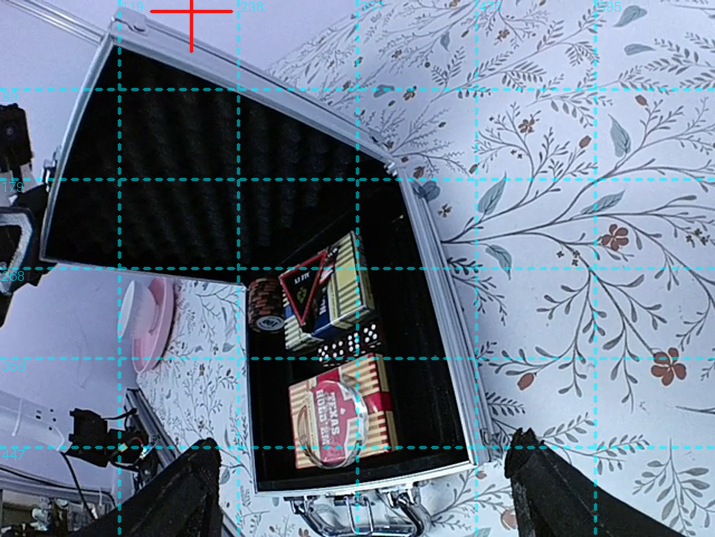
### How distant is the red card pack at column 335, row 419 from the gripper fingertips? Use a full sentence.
The gap from the gripper tips to the red card pack at column 335, row 419 is around 15.4 cm.

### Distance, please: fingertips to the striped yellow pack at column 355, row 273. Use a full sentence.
The straight-line distance between the gripper tips and the striped yellow pack at column 355, row 273 is 18.3 cm.

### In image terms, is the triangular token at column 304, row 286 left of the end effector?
Yes

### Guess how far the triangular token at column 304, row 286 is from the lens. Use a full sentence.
From the lens, the triangular token at column 304, row 286 is about 29.9 cm away.

